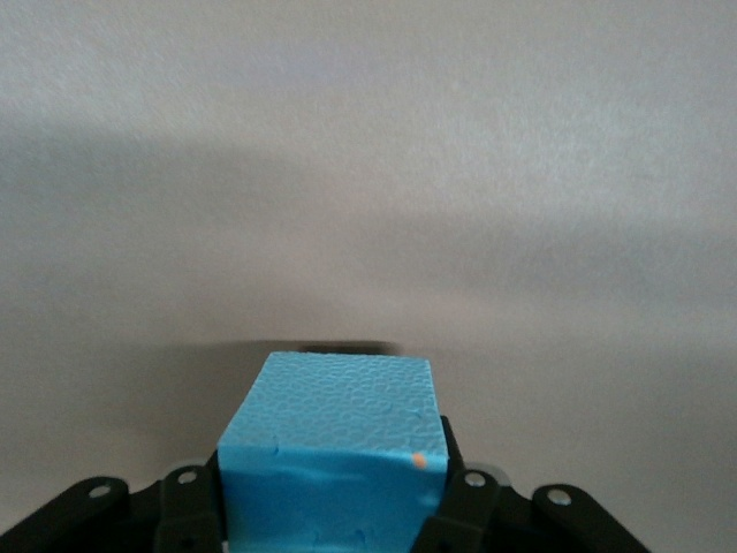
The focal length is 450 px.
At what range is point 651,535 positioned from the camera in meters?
0.223

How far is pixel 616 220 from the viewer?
0.181 metres

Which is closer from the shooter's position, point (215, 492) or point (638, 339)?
point (215, 492)

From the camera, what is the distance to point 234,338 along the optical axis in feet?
0.581

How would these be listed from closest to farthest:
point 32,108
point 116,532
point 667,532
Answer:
point 116,532 → point 32,108 → point 667,532

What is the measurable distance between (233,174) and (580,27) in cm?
13.8

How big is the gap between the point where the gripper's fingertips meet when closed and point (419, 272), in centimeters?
7.3

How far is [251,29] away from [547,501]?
0.167 metres

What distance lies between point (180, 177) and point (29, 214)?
0.181 ft

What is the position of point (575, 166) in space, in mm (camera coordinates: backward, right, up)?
(-174, 79, 45)

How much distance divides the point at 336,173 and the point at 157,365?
10.4 centimetres

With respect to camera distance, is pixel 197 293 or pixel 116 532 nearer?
pixel 116 532

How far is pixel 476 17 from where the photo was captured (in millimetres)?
157

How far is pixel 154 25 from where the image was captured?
0.148 m

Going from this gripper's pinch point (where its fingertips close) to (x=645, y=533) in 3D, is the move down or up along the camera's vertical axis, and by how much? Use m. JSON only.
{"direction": "down", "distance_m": 0.065}

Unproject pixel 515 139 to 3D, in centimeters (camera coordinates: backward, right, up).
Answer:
(-16.9, 5.4, 5.4)

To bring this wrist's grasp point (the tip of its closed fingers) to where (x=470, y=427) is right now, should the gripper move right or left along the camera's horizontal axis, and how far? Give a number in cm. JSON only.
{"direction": "right", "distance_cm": 5.4}

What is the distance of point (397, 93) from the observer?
16.1 cm

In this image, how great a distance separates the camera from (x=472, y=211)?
174 mm

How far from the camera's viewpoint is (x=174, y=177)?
160 mm

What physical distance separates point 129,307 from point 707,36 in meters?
0.241

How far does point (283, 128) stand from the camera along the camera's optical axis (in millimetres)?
160

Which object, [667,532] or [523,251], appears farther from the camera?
[667,532]

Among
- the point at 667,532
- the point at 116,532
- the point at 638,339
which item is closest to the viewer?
the point at 116,532

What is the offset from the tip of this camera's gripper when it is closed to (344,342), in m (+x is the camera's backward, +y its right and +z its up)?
(-0.018, -0.001, 0.037)

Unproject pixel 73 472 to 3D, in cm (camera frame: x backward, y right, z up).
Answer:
(-18.5, -12.5, -8.0)

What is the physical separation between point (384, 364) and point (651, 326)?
125 millimetres
